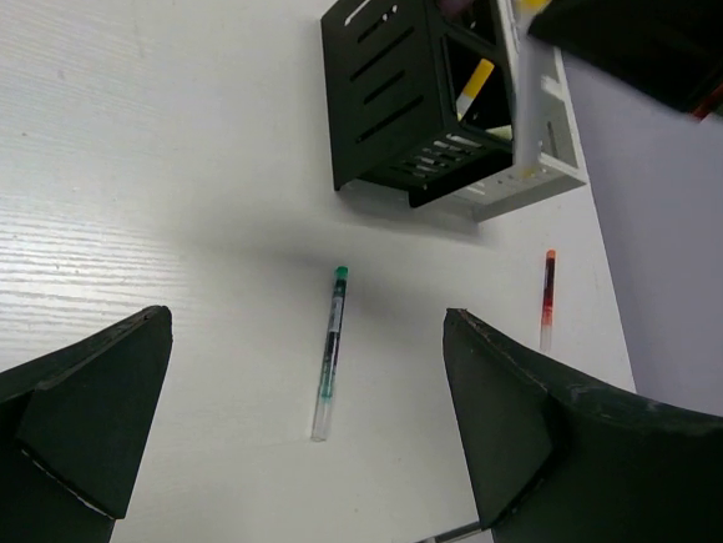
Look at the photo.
Q1. what's the forward distance to the black holder at (x=399, y=64) from the fingertips along the approach axis
Answer in mm. Roughly is fine. Leave out the unit.
A1. 291

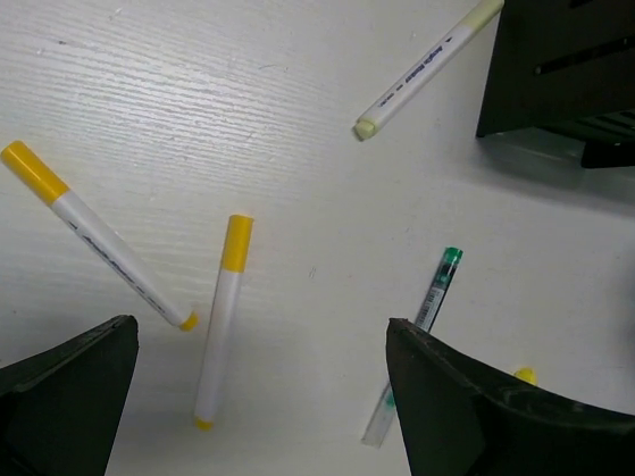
Q2. what's the forward distance to the white yellow-ended pen at (x=17, y=156) from the fingertips along the approach axis
Answer in mm. Roughly is fine. Leave out the unit.
A2. 88

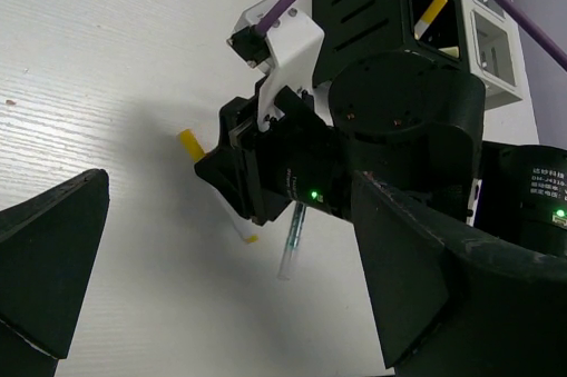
Q3. what's the forward distance to the black holder at (x=369, y=3) from the fingertips along the approach axis
Answer in mm. Roughly is fine. Leave out the unit.
A3. 312

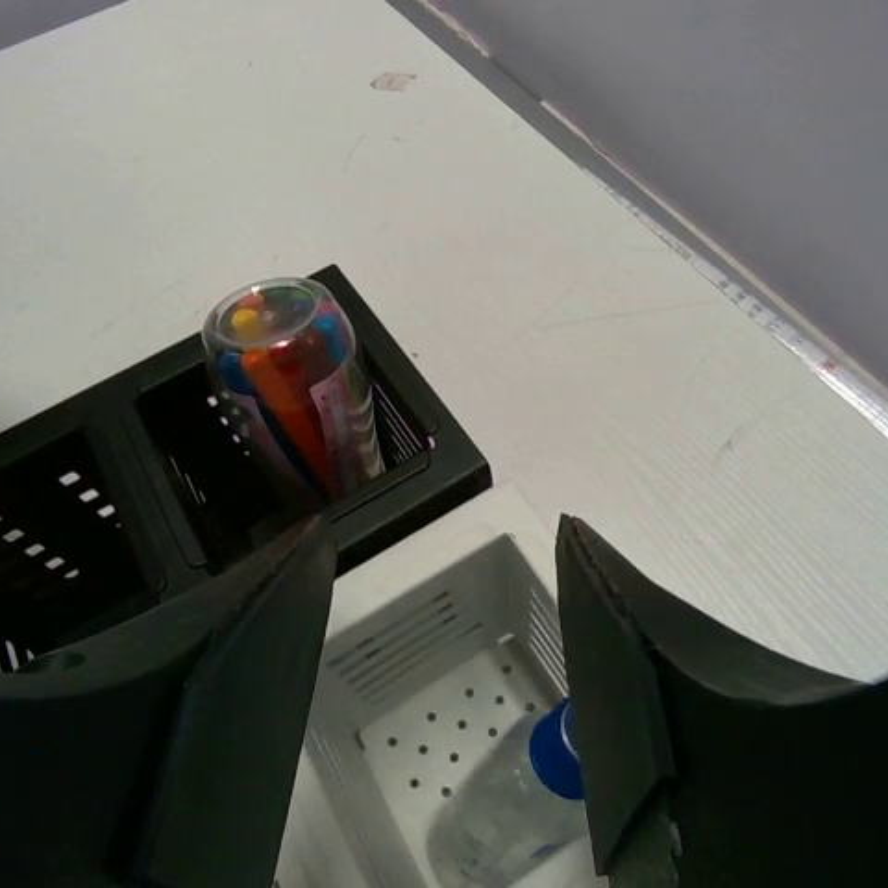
Q4. what's the forward distance to the white box at (x=443, y=637) from the fingertips along the approach axis
Answer in mm. Roughly is fine. Leave out the unit.
A4. 26

